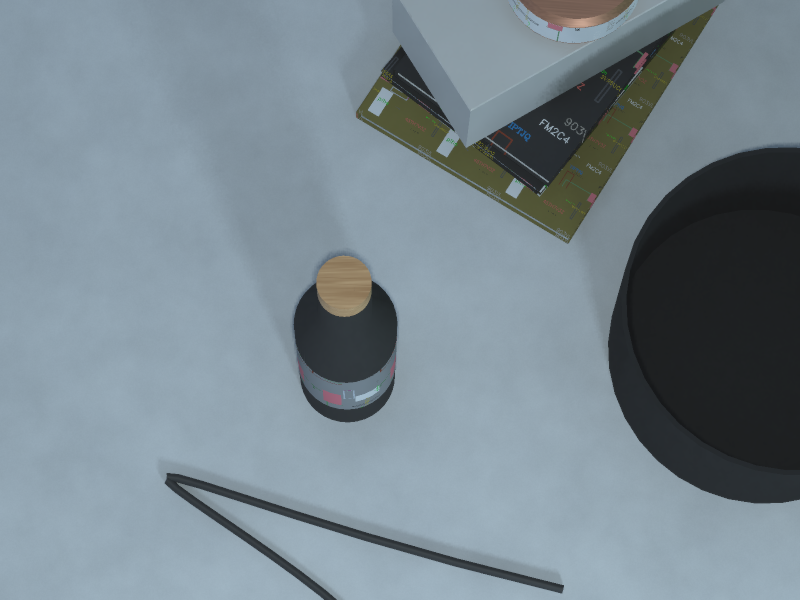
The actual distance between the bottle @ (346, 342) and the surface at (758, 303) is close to 0.32 m.
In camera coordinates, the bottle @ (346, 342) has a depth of 1.38 m.
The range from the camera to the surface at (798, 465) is 1.53 m.
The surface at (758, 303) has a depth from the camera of 1.56 m.
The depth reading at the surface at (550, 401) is 1.55 m.
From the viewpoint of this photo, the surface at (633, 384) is 1.46 m away.
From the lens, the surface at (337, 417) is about 1.53 m away.
